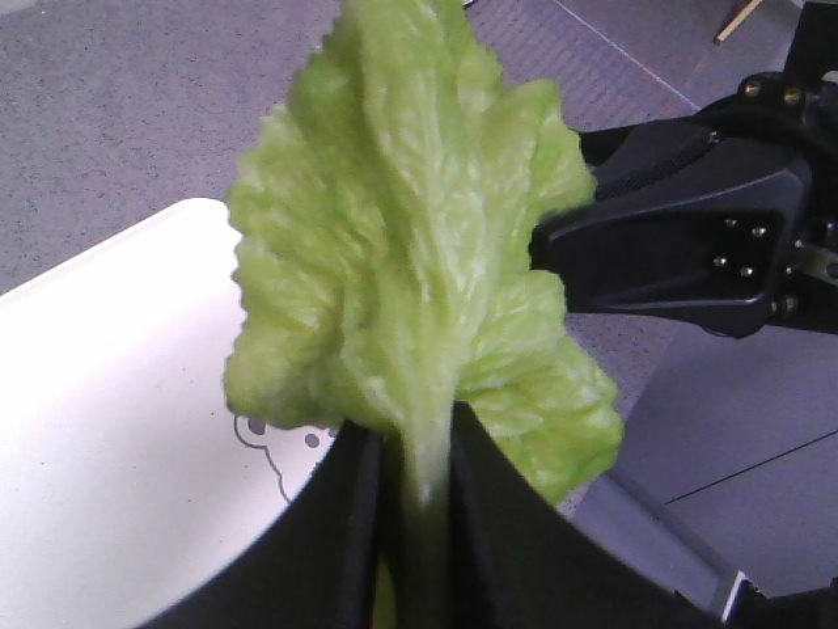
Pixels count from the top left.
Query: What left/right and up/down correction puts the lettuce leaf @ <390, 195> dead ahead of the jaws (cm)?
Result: 0.2 cm to the left and 4.4 cm up
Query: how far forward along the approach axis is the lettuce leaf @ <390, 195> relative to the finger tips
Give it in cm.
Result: 1.5 cm
